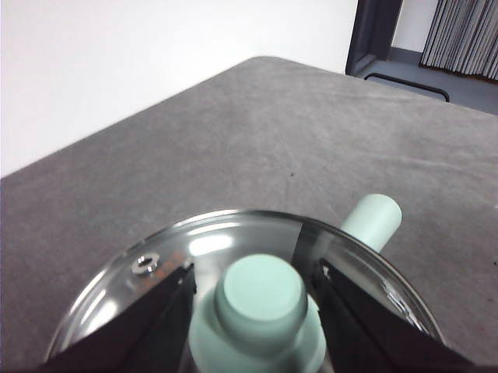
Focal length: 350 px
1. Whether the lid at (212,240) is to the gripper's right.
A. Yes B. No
B. No
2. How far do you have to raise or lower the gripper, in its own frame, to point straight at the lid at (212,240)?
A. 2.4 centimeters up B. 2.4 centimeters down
B. 2.4 centimeters down
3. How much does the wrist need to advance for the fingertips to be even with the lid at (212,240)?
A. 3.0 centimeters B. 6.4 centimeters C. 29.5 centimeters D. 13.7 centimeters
B. 6.4 centimeters
